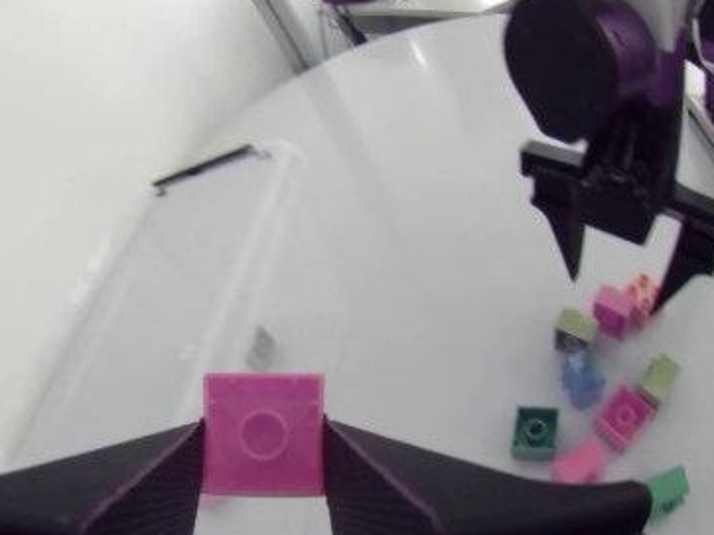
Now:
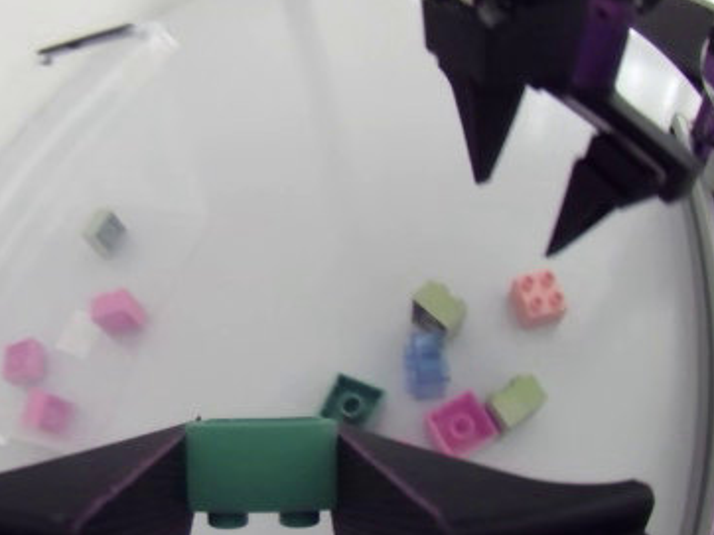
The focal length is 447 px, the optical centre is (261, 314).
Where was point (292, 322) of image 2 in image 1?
[459, 379]
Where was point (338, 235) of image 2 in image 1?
[470, 295]
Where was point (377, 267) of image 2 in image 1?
[513, 312]
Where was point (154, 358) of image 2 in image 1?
hidden
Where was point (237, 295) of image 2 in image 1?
[401, 369]
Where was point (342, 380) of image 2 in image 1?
[521, 411]
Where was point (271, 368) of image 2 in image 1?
[454, 422]
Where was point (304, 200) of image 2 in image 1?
[429, 273]
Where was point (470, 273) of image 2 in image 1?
[587, 292]
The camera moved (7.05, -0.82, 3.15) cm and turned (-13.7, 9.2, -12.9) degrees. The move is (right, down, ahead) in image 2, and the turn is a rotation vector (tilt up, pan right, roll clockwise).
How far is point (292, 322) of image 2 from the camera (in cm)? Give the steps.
Same point in image 1: (459, 379)
Lens distortion: too large to triangulate
Depth by eye ≈ 31.0 cm
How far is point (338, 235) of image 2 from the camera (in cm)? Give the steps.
Same point in image 1: (470, 295)
Lens distortion: too large to triangulate
Depth by eye ≈ 33.7 cm
